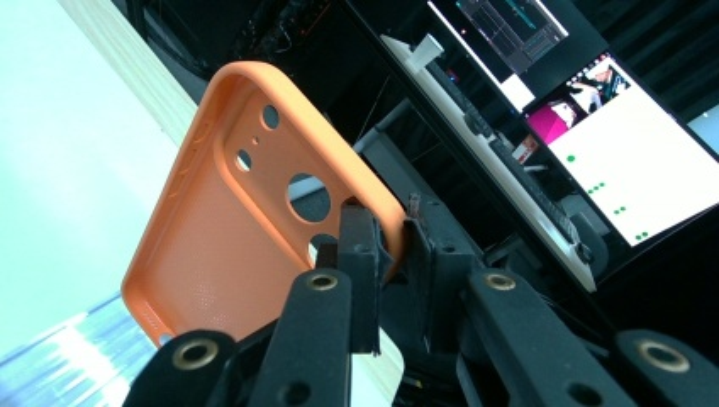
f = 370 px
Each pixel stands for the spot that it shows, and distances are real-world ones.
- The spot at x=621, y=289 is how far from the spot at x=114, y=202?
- Approx. 123.6 cm.
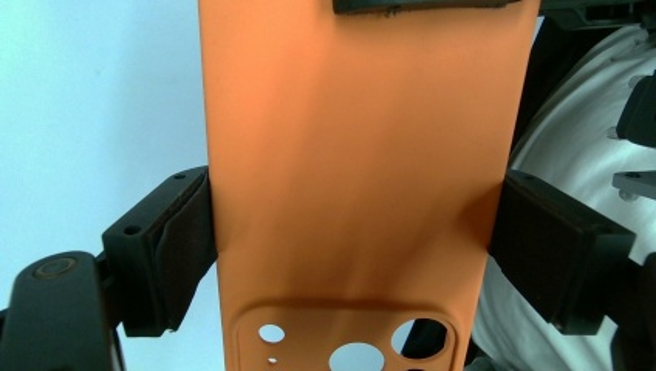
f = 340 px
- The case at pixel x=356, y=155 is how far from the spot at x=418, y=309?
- Approx. 4.7 cm.
